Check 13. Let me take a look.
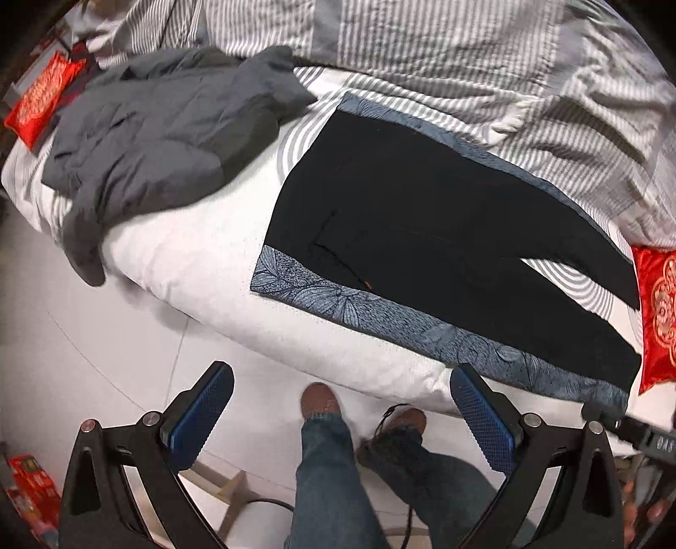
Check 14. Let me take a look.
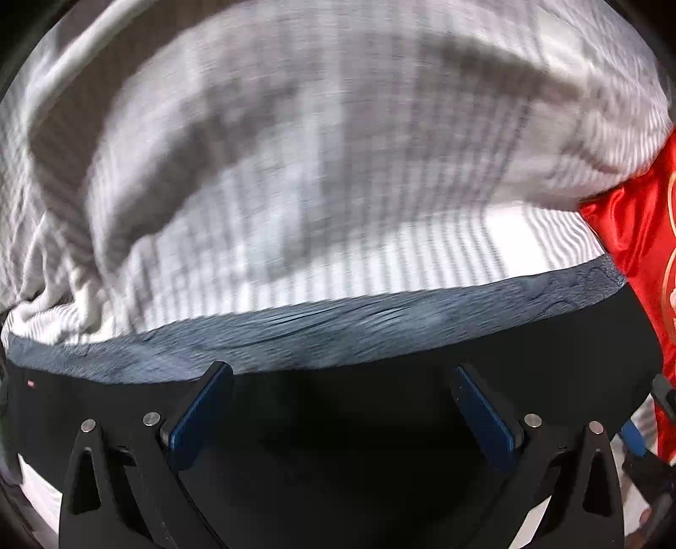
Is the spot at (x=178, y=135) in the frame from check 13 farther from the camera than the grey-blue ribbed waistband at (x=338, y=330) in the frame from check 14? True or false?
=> true
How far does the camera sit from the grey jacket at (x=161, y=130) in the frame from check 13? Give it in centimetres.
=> 28.2
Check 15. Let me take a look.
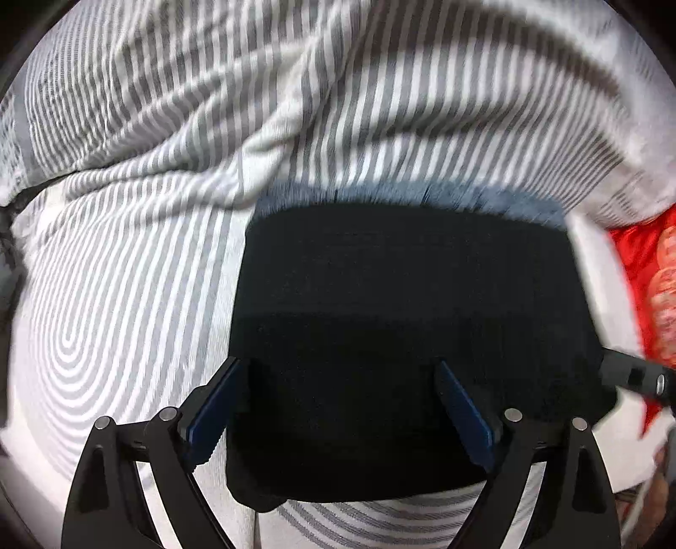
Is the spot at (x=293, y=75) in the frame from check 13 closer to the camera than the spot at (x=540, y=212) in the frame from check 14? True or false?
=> false
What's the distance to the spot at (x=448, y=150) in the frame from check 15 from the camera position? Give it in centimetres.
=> 21.6
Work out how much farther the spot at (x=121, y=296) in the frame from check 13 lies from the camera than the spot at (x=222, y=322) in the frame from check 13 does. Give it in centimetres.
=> 45.4
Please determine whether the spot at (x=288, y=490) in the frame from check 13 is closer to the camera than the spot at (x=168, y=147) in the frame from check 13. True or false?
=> false
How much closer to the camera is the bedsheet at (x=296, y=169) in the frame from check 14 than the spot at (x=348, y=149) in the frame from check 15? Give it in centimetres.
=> 6.0
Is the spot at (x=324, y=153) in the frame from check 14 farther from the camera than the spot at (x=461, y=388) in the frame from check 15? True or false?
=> true
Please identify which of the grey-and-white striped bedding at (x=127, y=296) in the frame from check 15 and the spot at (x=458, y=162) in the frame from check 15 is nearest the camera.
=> grey-and-white striped bedding at (x=127, y=296) in the frame from check 15
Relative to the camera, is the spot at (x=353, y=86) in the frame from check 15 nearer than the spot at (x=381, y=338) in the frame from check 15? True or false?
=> false
